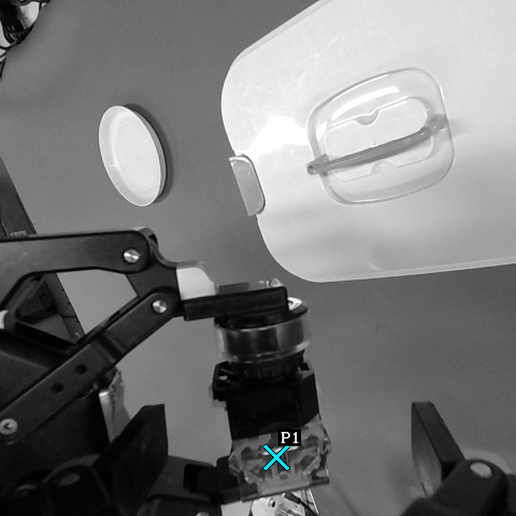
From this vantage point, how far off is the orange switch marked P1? 146 mm
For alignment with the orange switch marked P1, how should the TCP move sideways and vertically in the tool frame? left by 3 mm, then down by 8 mm
